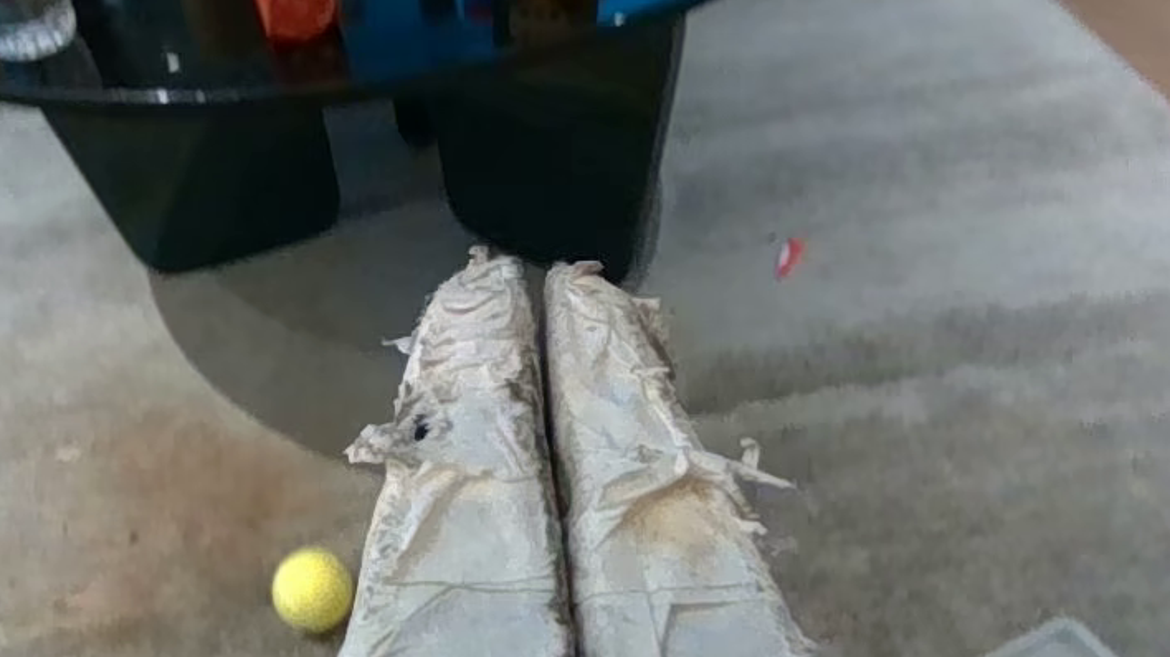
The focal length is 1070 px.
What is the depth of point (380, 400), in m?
1.061
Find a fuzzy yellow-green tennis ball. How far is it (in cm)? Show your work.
Position in the image: (309, 590)
Endpoints: (283, 620), (341, 563)
Apparent size = sqrt((341 - 283)^2 + (620 - 563)^2) = 81 px
Real size ≈ 6.3 cm
Distance from the camera = focal length * real size / apparent size = 1070 * 6.3 / 81 = 83.2 cm
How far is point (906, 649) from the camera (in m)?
0.808
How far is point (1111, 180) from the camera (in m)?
1.174
